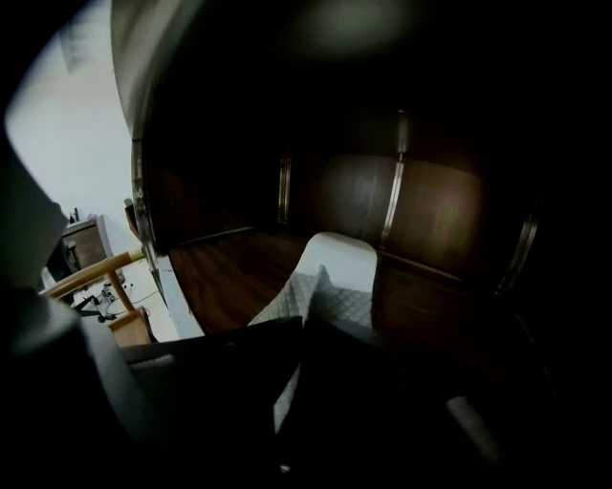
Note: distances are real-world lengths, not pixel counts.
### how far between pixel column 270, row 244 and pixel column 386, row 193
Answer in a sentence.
Pixel column 386, row 193 lies at a distance from pixel column 270, row 244 of about 12.2 inches.

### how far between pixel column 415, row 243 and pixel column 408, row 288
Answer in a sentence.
Pixel column 408, row 288 lies at a distance from pixel column 415, row 243 of about 6.4 inches.

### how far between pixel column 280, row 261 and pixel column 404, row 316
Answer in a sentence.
Pixel column 404, row 316 lies at a distance from pixel column 280, row 261 of about 8.3 inches.

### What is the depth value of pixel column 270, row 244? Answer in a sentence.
Pixel column 270, row 244 appears at a camera distance of 12.9 inches.

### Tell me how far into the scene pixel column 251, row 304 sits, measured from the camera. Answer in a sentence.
Pixel column 251, row 304 lies at roughly 6.1 inches from the camera.

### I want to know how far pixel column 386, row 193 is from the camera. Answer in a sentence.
The depth of pixel column 386, row 193 is 12.7 inches.

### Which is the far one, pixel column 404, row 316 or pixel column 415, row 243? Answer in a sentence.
Comparing pixel column 415, row 243 and pixel column 404, row 316, the more distant object is pixel column 415, row 243.

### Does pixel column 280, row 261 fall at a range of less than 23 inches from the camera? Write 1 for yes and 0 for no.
1

